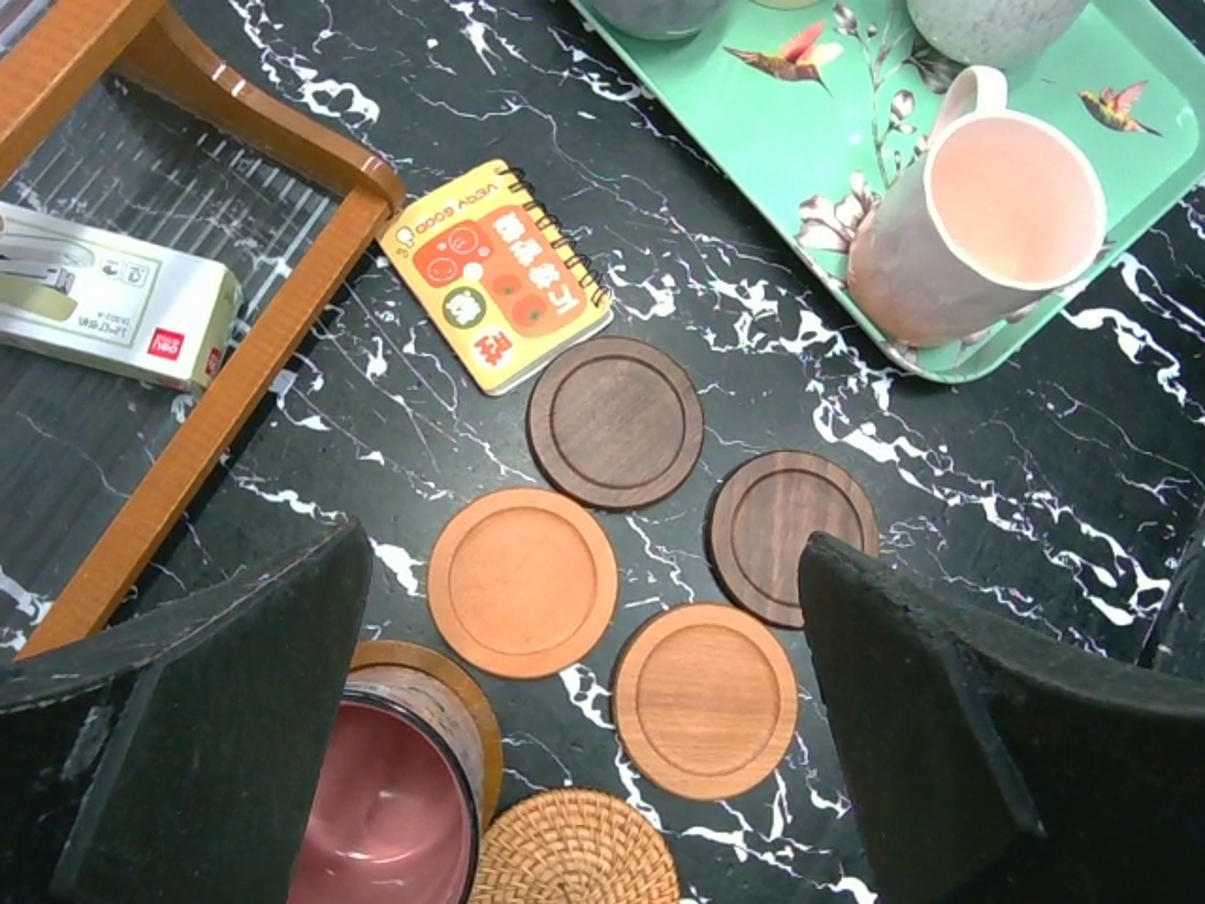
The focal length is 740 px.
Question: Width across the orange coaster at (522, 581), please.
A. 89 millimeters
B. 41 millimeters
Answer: A. 89 millimeters

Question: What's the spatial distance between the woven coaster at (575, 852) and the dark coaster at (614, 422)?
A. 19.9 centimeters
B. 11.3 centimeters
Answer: A. 19.9 centimeters

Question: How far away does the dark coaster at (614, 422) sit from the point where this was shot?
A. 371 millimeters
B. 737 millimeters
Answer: A. 371 millimeters

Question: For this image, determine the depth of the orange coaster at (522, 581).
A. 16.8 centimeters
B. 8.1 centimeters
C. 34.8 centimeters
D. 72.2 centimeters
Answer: C. 34.8 centimeters

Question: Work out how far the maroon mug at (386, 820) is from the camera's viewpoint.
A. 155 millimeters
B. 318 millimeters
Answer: B. 318 millimeters

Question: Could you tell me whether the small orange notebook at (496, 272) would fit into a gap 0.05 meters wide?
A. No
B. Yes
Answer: A. No

